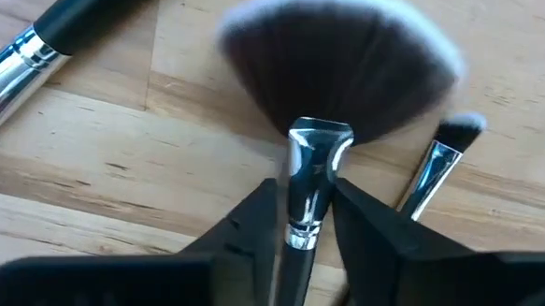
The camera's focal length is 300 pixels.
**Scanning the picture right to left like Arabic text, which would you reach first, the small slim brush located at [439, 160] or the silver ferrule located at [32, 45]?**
The small slim brush.

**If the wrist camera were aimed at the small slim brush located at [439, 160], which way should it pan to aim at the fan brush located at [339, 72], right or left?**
Left.

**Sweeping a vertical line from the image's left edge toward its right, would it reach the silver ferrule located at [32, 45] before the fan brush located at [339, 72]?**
Yes.

